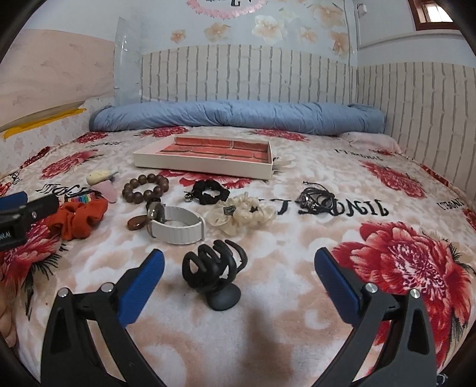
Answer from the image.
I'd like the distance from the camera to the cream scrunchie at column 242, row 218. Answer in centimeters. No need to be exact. Around 20 cm.
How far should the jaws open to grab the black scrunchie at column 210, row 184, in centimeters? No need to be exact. My estimate is 7 cm.
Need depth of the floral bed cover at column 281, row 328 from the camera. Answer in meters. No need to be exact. It's 0.11 m away.
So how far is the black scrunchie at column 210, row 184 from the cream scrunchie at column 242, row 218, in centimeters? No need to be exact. It comes to 13 cm.
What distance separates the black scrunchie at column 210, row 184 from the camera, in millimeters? It's 317 mm away.
